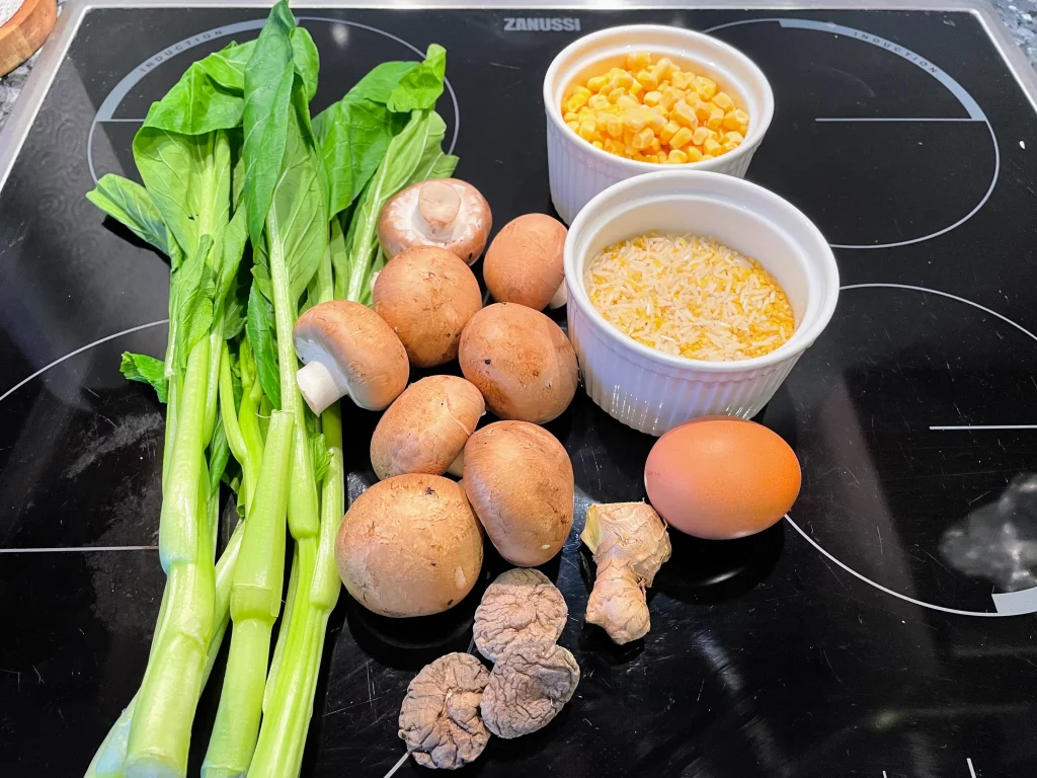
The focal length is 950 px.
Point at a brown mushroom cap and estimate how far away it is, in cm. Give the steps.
Location: (409, 546)
Opposite edges: (345, 588), (471, 507)
Apparent size = √((471 − 345)² + (588 − 507)²) = 150 px
Real size ≈ 5.0 cm
Depth = focal length × real size ÷ apparent size = 950 × 5.0 ÷ 150 = 31.7 cm
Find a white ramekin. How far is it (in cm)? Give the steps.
Location: (737, 228)
Opposite edges: (607, 411), (773, 192)
Apparent size = √((773 − 607)² + (411 − 192)²) = 275 px
Real size ≈ 10.5 cm
Depth = focal length × real size ÷ apparent size = 950 × 10.5 ÷ 275 = 36.3 cm
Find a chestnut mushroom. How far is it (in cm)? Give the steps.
Location: (521, 489)
Opposite edges: (500, 421), (542, 563)
Apparent size = √((542 − 500)² + (563 − 421)²) = 148 px
Real size ≈ 5.0 cm
Depth = focal length × real size ÷ apparent size = 950 × 5.0 ÷ 148 = 32.1 cm
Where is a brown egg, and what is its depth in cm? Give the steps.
Location: (722, 478)
Opposite edges: (645, 476), (798, 478)
Apparent size = √((798 − 645)² + (478 − 476)²) = 153 px
Real size ≈ 5.4 cm
Depth = focal length × real size ÷ apparent size = 950 × 5.4 ÷ 153 = 33.5 cm
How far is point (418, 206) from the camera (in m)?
0.40
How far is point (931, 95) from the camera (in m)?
0.52
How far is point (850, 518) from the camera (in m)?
0.37
